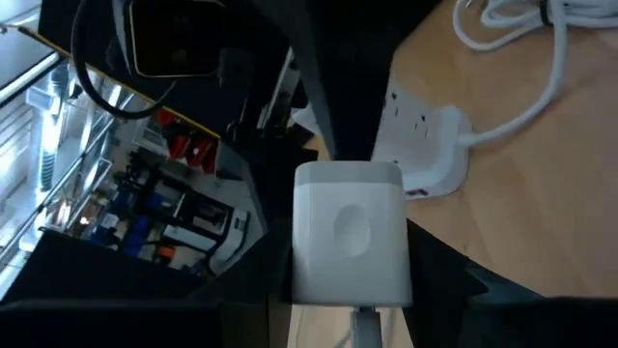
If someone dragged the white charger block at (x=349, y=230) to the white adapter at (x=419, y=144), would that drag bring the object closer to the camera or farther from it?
Farther.
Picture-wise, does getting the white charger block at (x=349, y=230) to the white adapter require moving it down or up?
Up.
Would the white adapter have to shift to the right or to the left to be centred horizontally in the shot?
Left.
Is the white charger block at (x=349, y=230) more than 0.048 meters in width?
No.
